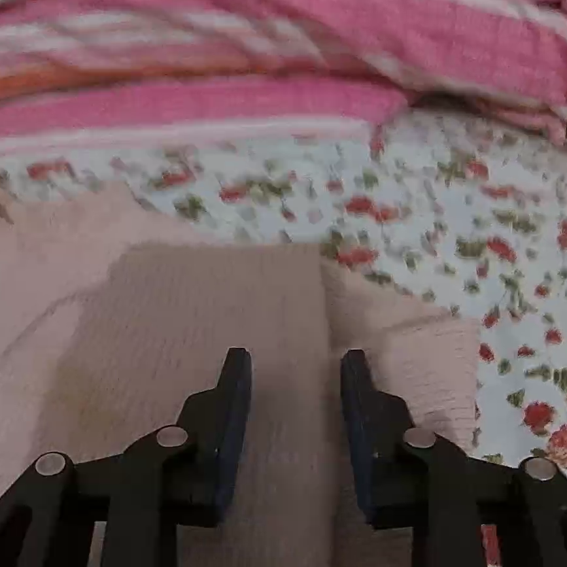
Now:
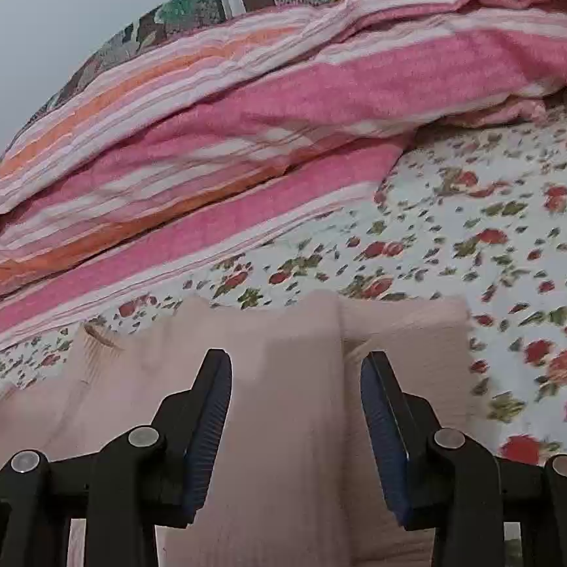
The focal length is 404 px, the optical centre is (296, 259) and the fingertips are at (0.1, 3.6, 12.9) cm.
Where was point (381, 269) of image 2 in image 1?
[365, 232]
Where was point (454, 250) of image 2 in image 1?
[457, 246]
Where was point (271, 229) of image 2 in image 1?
[236, 130]
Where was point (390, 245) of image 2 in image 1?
[379, 207]
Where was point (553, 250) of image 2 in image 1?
[562, 294]
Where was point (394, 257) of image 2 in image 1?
[383, 224]
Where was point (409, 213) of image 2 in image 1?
[407, 177]
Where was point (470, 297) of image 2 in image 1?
[469, 313]
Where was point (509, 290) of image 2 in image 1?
[514, 323]
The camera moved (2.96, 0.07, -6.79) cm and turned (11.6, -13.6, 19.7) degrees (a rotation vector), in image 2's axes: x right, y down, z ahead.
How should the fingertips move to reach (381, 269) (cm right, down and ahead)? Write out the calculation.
Same point in image 1: (365, 232)
Lens distortion: small
With the camera's turn undone = (365, 232) rotated by (-11.6, 13.6, -19.7) degrees = (468, 273)
Disparity in x = 468 − 381 = 87 px
Pixels from centre = 468 − 296 = 172 px
Depth = (focal length × move right − pixels from centre × move ahead) / disparity = (404 × 2.96 − 172 × (-6.79)) / 87 = (1195.84 − (-1167.88)) / 87 = 2363.72 / 87 = 27.2 cm
Right of the camera = (x − centre x) × depth / focal length = (381 − 296) × 27.2 / 404 = 5.7 cm
Down from the camera = (y − centre y) × depth / focal length = (269 − 259) × 27.2 / 404 = 0.7 cm
From the fingertips = (right, down, depth) − fingertips = (5.7, 0.7, 27.2) − (0.1, 3.6, 12.9) = (5.6, -2.9, 14.3) cm
Between the fingers? no
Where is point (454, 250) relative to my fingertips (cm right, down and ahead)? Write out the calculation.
Same point in image 1: (457, 246)
Lens distortion: small
With the camera's turn undone = (457, 246) rotated by (-11.6, 13.6, -19.7) degrees = (579, 252)
Disparity in x = 579 − 454 = 125 px
Pixels from centre = 579 − 296 = 283 px
Depth = (focal length × move right − pixels from centre × move ahead) / disparity = (404 × 2.96 − 283 × (-6.79)) / 125 = (1195.84 − (-1921.57)) / 125 = 3117.41 / 125 = 24.9 cm
Right of the camera ≈ 10.4 cm
Down from the camera ≈ -0.6 cm
From the fingertips = (right, down, depth) − fingertips = (10.4, -0.6, 24.9) − (0.1, 3.6, 12.9) = (10.3, -4.2, 12.0) cm
Between the fingers? no
